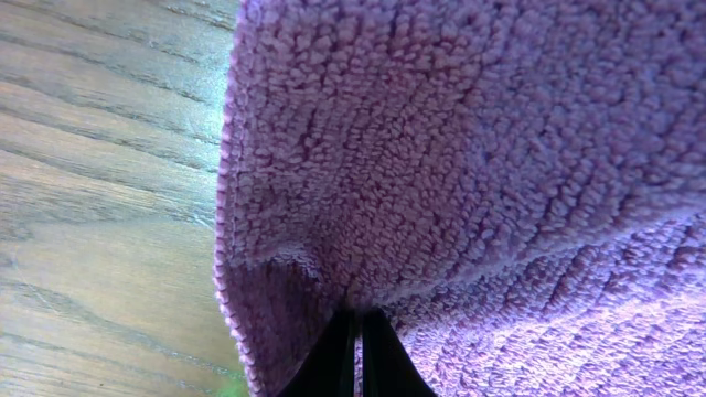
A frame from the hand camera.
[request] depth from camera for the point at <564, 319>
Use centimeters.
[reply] 8.1
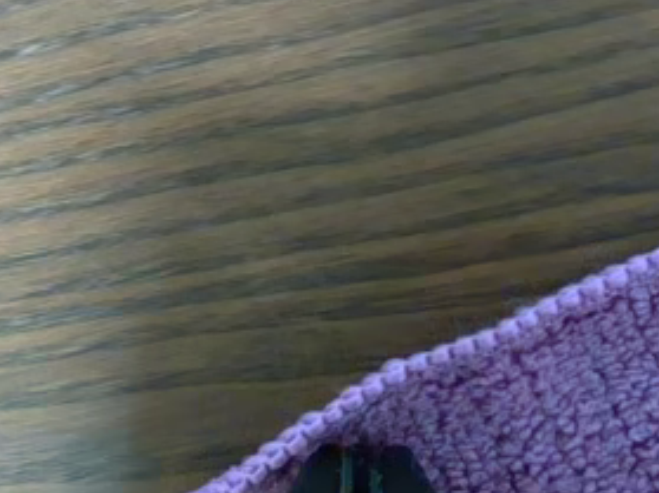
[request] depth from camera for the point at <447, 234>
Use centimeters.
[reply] 10.1
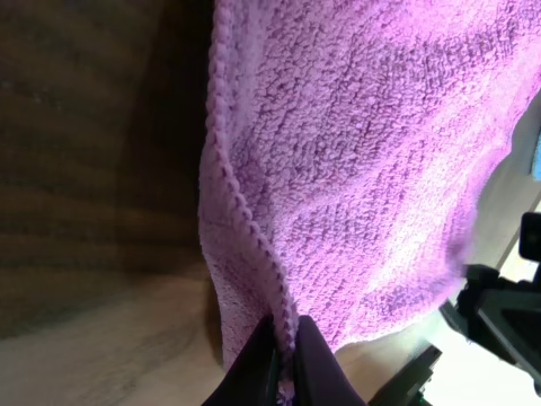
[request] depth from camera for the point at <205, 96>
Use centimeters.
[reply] 7.9
